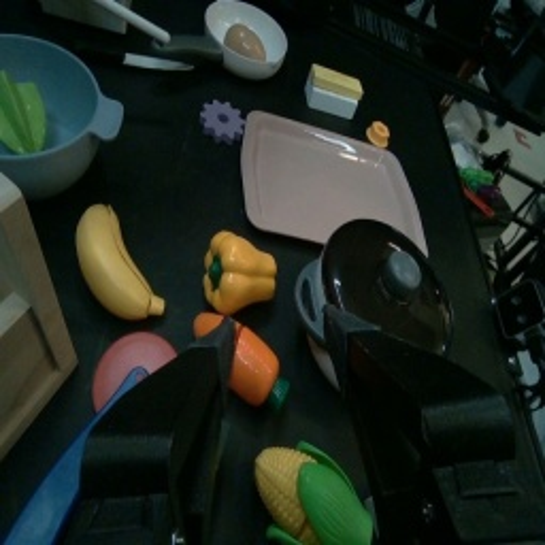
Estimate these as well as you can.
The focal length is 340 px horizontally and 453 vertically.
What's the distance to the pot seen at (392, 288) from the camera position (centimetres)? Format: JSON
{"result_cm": 24.0}
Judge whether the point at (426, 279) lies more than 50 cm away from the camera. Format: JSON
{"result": false}
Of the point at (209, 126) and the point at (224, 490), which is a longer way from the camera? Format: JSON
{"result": "point at (209, 126)"}
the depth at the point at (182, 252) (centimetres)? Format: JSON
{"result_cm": 31.9}
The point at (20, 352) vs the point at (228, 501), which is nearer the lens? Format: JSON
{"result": "point at (20, 352)"}
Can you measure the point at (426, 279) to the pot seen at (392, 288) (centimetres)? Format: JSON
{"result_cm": 4.4}
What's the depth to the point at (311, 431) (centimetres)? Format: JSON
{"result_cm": 28.0}
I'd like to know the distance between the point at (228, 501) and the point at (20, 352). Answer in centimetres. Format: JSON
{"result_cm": 15.4}
